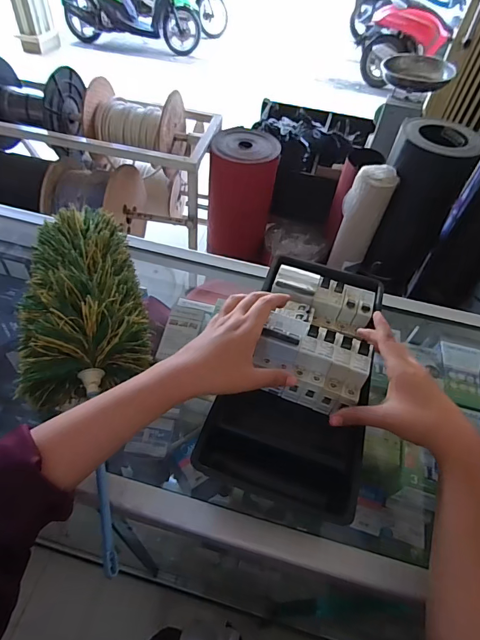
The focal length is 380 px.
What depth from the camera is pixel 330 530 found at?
1.587 feet

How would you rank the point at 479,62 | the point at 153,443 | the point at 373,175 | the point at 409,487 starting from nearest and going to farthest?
1. the point at 409,487
2. the point at 153,443
3. the point at 373,175
4. the point at 479,62

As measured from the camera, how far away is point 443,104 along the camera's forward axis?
1930mm

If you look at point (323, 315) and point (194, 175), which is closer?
point (323, 315)

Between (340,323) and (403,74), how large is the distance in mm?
1475

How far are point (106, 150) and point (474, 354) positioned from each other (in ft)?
4.01

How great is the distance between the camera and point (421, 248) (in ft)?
4.64

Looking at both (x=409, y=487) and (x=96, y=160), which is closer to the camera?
(x=409, y=487)

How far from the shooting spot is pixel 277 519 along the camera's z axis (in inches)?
20.14

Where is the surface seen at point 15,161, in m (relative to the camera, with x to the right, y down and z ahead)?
(-0.873, -0.610, 1.460)

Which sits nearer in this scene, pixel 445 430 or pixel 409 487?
pixel 445 430

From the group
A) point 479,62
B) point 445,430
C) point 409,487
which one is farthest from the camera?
point 479,62

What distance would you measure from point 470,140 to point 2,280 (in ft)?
4.15

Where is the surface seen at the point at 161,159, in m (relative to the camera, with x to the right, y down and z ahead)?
(-0.258, -0.518, 1.247)

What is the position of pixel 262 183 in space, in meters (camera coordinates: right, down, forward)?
(0.075, -0.471, 1.343)

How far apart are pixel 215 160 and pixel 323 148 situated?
0.56 metres

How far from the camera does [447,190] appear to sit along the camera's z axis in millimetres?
1285

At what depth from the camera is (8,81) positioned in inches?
55.39

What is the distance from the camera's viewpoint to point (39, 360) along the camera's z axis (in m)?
0.39

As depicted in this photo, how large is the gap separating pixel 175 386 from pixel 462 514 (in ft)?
0.81

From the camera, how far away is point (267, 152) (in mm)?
1342

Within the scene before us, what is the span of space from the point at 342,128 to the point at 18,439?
1.79 m

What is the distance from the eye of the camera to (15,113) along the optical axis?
1361 mm
